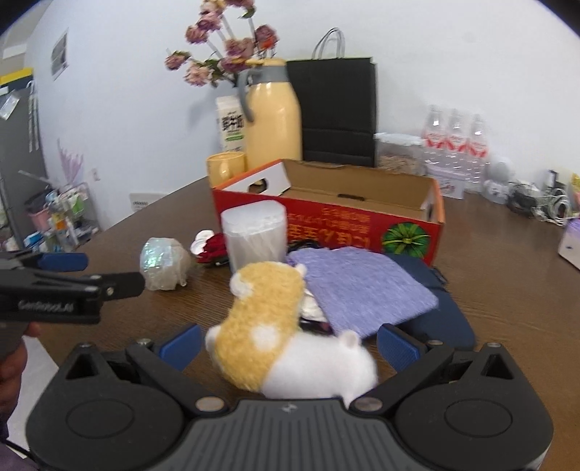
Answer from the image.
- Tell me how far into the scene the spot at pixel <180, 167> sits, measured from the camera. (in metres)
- 1.040 metres.
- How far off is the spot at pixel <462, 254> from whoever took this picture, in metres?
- 0.349 metres.
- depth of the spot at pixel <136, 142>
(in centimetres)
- 106.9 centimetres.
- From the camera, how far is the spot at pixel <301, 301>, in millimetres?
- 208 millimetres.
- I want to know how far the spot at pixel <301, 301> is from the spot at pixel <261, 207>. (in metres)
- 0.127 metres.
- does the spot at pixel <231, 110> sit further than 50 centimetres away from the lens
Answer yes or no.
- Yes.
